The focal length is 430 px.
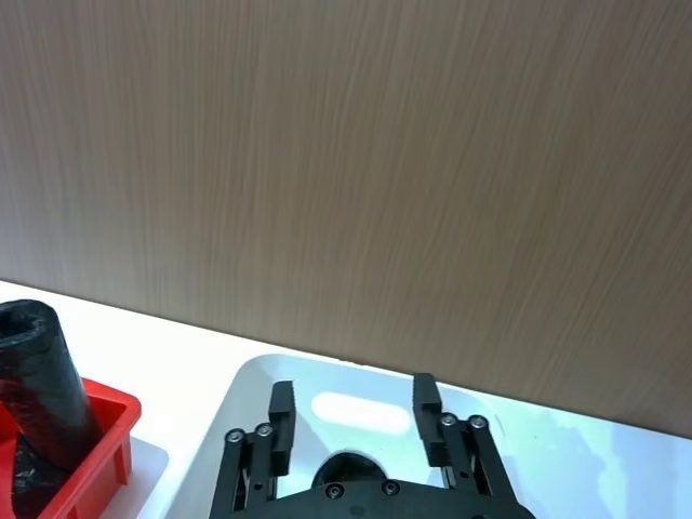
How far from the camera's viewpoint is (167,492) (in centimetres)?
33.0

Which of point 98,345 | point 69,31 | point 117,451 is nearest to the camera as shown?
point 117,451

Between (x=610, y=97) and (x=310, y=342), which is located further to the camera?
(x=310, y=342)

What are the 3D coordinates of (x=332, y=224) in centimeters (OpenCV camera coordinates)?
(-1.1, -3.6, 42.9)

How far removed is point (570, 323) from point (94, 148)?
522mm

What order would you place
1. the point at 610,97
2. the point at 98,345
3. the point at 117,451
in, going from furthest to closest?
1. the point at 98,345
2. the point at 610,97
3. the point at 117,451

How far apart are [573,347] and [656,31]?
0.982 ft

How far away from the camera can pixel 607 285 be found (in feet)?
1.370

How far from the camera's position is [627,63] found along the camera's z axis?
332mm

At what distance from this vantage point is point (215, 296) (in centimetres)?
49.1

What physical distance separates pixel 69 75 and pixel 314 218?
10.49 inches

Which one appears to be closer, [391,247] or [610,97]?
[610,97]

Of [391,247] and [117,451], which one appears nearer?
[117,451]

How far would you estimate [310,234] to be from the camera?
1.436ft

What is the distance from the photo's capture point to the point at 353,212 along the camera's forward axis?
0.421 meters

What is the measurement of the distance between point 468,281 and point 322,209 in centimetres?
16.6

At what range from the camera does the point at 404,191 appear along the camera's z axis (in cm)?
40.4

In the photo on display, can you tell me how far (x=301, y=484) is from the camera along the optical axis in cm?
35.2

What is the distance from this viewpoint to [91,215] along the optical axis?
0.464 metres

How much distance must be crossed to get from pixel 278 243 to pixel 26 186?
0.931 ft

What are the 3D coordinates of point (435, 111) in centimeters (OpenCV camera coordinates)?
(7.9, -12.9, 36.8)

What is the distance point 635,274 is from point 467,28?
27.9 cm

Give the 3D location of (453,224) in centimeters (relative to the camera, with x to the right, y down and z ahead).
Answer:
(10.6, -3.5, 41.2)
